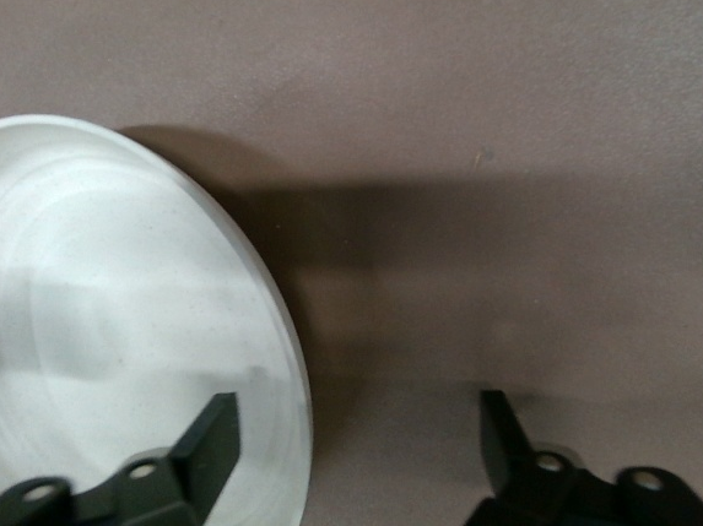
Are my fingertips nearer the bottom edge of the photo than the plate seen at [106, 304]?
Yes
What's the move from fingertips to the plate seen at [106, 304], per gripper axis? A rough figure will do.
Left 4 in / up 1 in / forward 1 in
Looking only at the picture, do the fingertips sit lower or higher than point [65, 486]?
Higher
